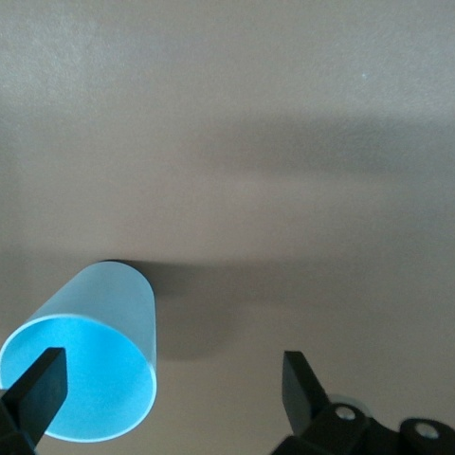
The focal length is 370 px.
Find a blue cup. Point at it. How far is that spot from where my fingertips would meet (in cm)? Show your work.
Where the fingertips would meet: at (175, 370), depth ≈ 16.4 cm
Blue cup: at (99, 317), depth ≈ 17.0 cm
Forward = object depth − fingertip depth = 17.0 − 16.4 = 0.6 cm
Right of the fingertips ≈ -3.6 cm
Down from the fingertips ≈ -2.3 cm
Total distance = √(forward² + right² + down²) = √(0.6² + (-3.6)² + (-2.3)²) = 4.3 cm
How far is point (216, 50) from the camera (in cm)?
20.3
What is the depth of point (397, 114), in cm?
21.4
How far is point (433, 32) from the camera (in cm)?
20.0
